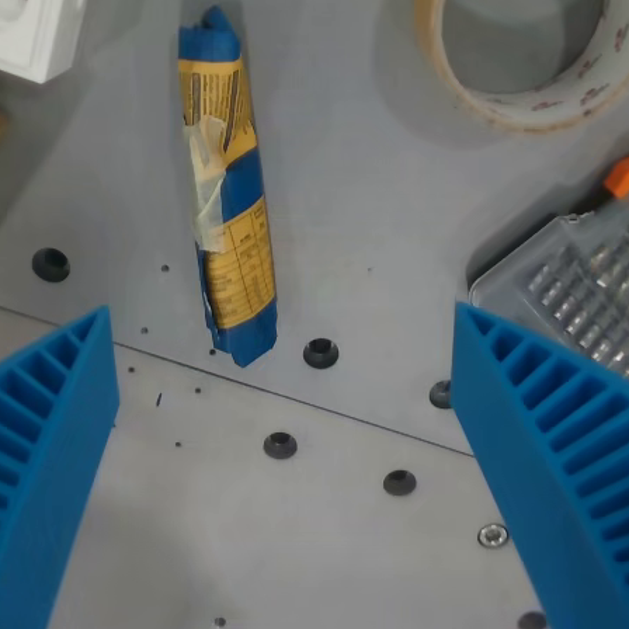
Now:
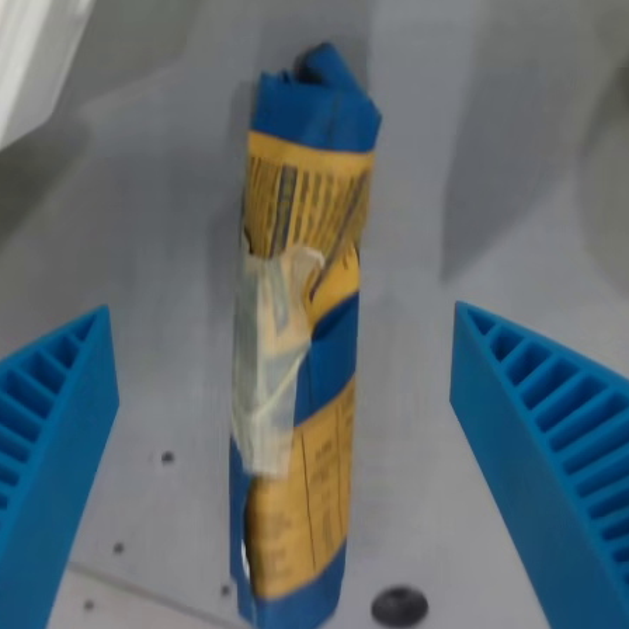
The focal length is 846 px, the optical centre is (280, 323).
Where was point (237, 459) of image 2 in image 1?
[197, 248]
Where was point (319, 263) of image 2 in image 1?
[223, 127]
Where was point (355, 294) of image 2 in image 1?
[255, 149]
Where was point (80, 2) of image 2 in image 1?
[78, 1]
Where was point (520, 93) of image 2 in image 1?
[329, 19]
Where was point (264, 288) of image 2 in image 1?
[193, 142]
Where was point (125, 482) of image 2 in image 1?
[142, 286]
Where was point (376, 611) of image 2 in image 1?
[307, 359]
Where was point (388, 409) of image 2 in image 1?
[290, 222]
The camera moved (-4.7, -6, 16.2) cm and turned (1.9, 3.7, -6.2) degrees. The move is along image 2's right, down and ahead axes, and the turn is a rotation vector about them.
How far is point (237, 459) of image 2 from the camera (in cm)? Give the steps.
Match in image 1: (197, 248)
Lens distortion: small
With the camera's turn undone = (197, 248) rotated by (-1.9, -3.7, 6.2) degrees = (149, 264)
Disparity in y = 264 - 459 = -195 px
Pixels from centre = 264 - 323 = -59 px
Depth = (focal length · move down - pixels from centre · move ahead) / disparity = (846 · (-6) - (-59) · 16.2) / (-195) = (-5076 - (-955.8)) / (-195) = -4120.2 / (-195) = 21.1 cm
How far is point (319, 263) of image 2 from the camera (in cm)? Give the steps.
Match in image 1: (223, 127)
Lens distortion: small
With the camera's turn undone = (223, 127) rotated by (-1.9, -3.7, 6.2) degrees = (189, 147)
Disparity in x = 189 - 319 = -130 px
Pixels from centre = 189 - 280 = -91 px
Depth = (focal length · move right - pixels from centre · move ahead) / disparity = (846 · (-4.7) - (-91) · 16.2) / (-130) = (-3976.2 - (-1474.2)) / (-130) = -2502 / (-130) = 19.2 cm
